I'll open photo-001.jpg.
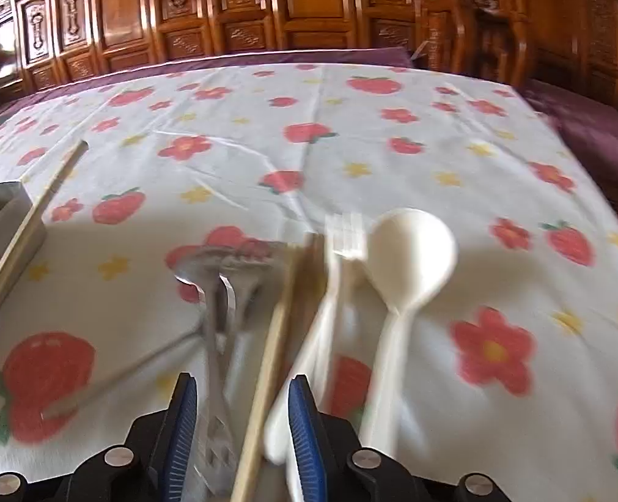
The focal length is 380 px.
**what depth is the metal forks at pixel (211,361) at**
18.5 cm

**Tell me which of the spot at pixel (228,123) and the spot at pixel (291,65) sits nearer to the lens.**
the spot at pixel (228,123)

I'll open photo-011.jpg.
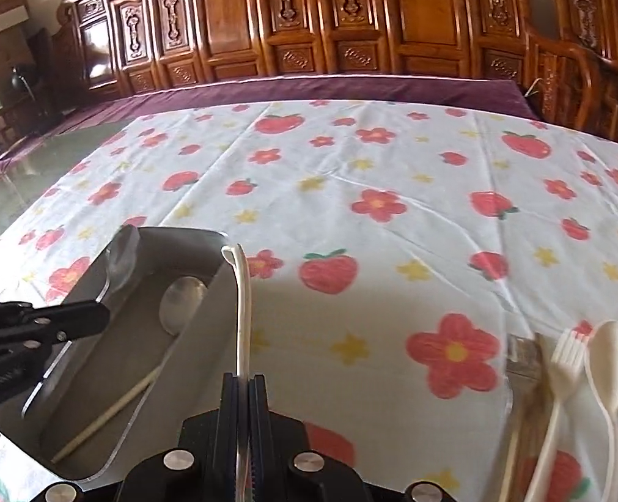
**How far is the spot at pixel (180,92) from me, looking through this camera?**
128.4 cm

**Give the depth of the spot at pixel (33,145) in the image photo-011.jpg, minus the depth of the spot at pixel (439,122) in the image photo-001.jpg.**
81.2 cm

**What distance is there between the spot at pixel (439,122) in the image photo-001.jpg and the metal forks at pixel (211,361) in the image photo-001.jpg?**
36.3 cm

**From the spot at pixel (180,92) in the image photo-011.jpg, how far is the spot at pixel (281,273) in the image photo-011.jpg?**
123.4 cm

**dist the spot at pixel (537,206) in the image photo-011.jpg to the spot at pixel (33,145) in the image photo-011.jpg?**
166.1 cm

